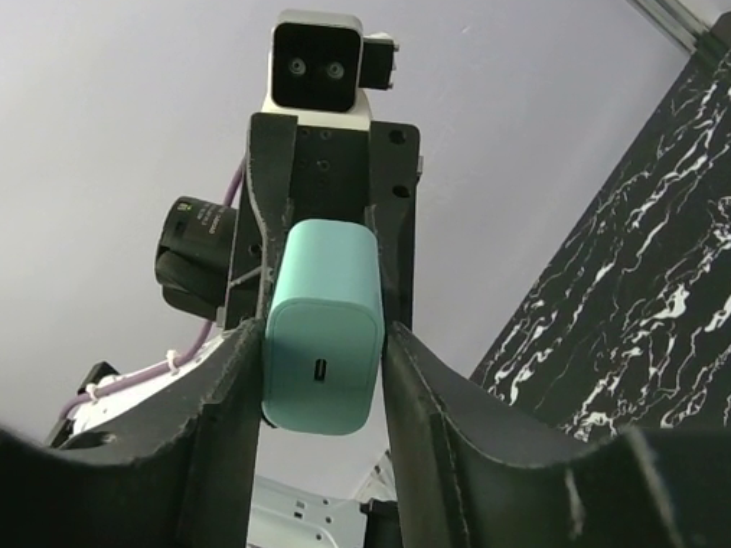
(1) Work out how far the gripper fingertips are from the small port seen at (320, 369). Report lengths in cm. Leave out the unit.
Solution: 1.4
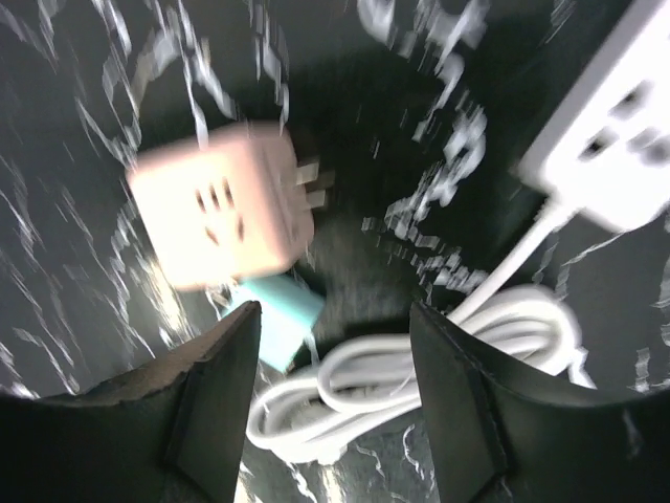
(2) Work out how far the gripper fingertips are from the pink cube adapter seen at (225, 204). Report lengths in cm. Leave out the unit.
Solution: 5.8
